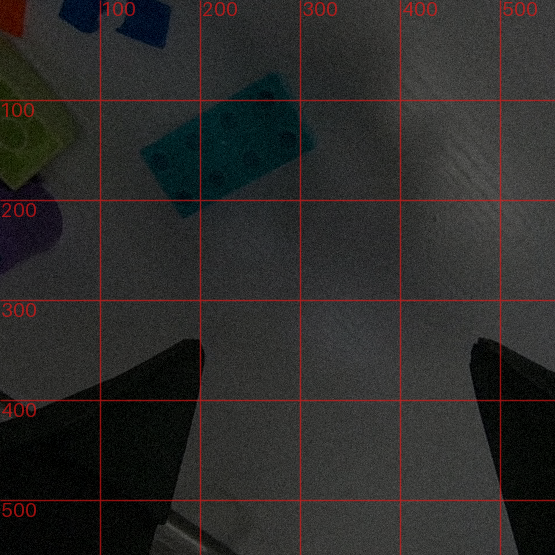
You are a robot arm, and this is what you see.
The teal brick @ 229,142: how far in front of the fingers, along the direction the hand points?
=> 73 millimeters
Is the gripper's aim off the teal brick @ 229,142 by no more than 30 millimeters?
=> no
